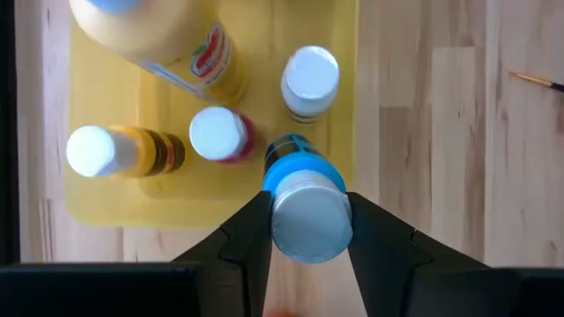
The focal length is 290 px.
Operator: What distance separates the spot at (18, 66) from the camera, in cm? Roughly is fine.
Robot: 25 cm
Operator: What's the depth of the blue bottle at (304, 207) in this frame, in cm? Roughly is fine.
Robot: 9 cm
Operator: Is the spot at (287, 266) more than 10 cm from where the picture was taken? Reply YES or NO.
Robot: YES
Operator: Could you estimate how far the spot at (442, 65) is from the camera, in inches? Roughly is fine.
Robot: 9 in
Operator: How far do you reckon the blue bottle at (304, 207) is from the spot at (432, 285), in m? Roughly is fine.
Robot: 0.04 m
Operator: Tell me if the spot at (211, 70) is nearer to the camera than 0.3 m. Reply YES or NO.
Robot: YES
